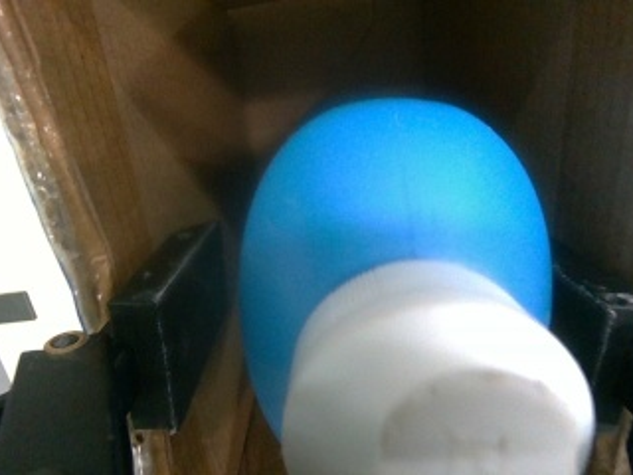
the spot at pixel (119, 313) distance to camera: 66 millimeters.
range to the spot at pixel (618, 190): 79 millimeters.
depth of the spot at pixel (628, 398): 68 millimeters.
